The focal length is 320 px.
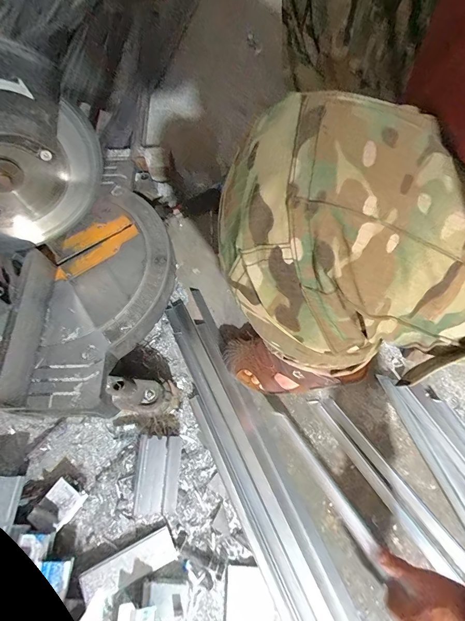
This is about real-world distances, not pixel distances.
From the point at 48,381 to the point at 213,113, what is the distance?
2.791ft

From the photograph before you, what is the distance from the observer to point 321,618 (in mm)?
450

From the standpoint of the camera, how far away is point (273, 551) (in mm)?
486

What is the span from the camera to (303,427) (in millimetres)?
565

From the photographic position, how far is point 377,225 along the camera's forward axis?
15.2 cm

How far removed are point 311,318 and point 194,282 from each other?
0.52 meters

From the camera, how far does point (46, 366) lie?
47.9cm

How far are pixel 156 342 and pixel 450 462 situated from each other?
21.80 inches

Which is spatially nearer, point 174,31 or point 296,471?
point 296,471

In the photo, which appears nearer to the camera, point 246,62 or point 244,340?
point 244,340

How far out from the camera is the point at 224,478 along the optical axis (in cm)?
53.4

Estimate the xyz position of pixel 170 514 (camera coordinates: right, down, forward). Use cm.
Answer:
(-9.6, 31.7, 50.1)

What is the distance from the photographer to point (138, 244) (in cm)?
57.1

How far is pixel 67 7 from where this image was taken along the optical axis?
1096mm

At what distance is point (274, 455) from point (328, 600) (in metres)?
0.20

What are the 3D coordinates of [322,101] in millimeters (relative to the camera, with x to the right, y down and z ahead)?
(44, -103, 159)

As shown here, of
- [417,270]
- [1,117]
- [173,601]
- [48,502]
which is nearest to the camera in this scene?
[417,270]

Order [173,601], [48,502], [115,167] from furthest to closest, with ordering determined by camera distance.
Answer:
[115,167]
[48,502]
[173,601]

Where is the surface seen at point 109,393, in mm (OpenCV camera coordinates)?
(-181, 121, 473)

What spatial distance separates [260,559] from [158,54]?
1306 millimetres

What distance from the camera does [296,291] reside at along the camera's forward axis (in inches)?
7.24

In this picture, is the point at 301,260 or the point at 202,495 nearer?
the point at 301,260

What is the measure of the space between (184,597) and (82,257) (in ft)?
1.79
